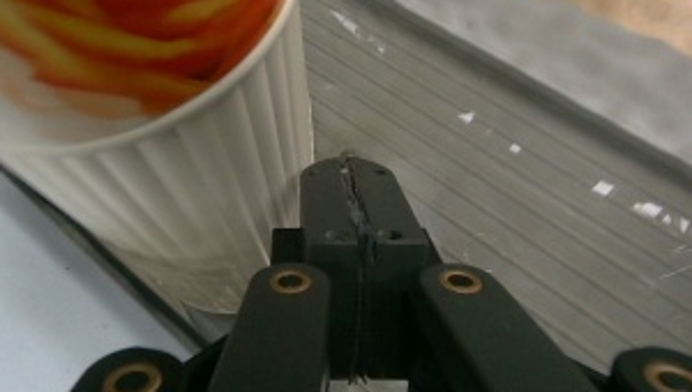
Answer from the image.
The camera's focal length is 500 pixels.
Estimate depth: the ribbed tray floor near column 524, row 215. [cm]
That's 17.9 cm.
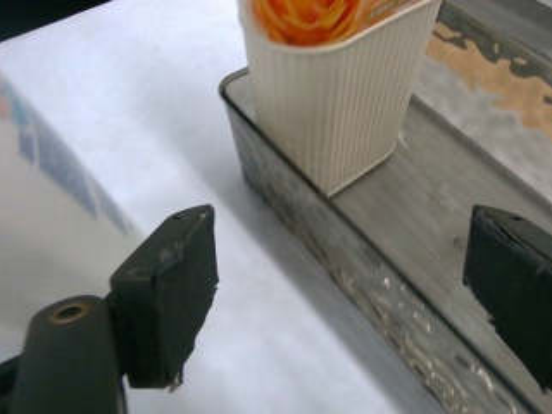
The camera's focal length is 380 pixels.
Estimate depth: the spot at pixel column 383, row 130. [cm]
That's 21.8 cm.
